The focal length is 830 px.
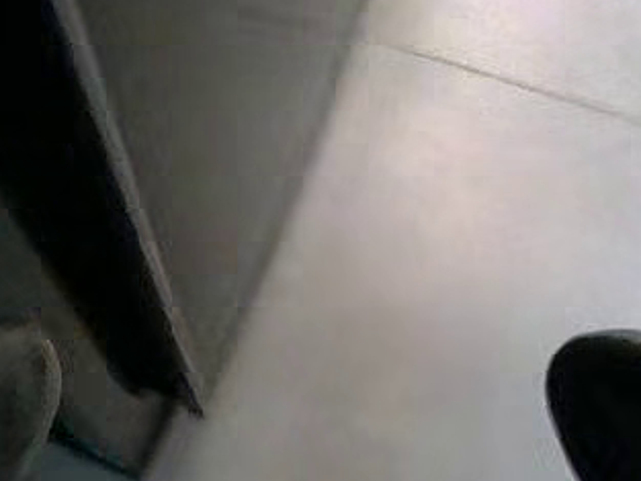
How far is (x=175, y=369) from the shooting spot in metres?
0.59

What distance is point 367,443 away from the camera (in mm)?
710

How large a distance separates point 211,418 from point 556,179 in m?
0.41

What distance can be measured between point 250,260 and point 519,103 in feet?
1.15

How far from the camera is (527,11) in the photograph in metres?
0.92

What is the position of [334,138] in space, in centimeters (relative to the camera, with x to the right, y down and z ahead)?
(1.3, -10.4, 85.0)

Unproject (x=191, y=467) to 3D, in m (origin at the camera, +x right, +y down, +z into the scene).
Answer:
(-0.109, 0.192, 0.687)

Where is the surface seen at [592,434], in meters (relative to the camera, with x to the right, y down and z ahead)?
(0.032, 0.023, 0.100)

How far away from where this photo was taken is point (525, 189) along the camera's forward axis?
0.84 metres

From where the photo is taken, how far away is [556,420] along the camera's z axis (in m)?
0.11

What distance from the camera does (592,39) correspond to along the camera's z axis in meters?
0.91

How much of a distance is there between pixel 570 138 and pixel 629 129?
2.38 inches

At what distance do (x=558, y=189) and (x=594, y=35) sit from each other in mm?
186

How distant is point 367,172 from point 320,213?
66 mm

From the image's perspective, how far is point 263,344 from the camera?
0.74 m

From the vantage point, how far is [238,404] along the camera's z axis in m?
0.72

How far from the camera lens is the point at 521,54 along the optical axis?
2.946 ft

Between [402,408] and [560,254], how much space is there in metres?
0.22
